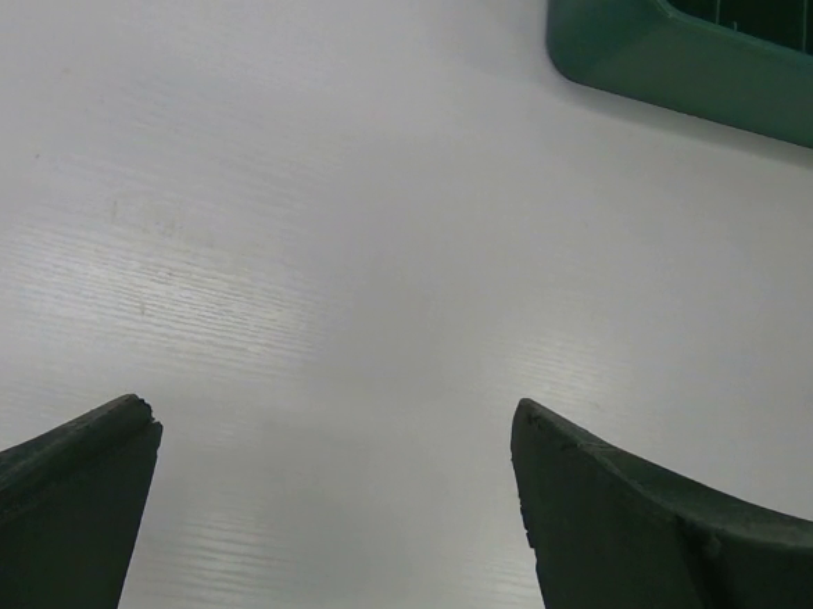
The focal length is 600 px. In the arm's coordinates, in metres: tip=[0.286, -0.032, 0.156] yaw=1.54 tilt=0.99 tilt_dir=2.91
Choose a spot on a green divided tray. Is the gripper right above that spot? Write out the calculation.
Green divided tray: at (792, 70)
Spot straight below the gripper: (254, 396)
Error right in the picture ≈ 0.260 m
Error up in the picture ≈ 0.165 m
Picture right, in the arm's axes = (cos(yaw), sin(yaw)) = (cos(1.54), sin(1.54)) = (0.031, 1.000)
Picture up, in the arm's axes = (-sin(yaw), cos(yaw)) = (-1.000, 0.031)
Move = error right * picture right + error up * picture up = 0.260 * (0.031, 1.000) + 0.165 * (-1.000, 0.031) = (-0.157, 0.265) m
Goal = tip + move = (0.286, -0.032) + (-0.157, 0.265) = (0.129, 0.233) m
Length of the move = sqrt((-0.157)^2 + 0.265^2) = 0.308 m
Lined up (within 0.02 m)? 0.308 >= 0.02, so no
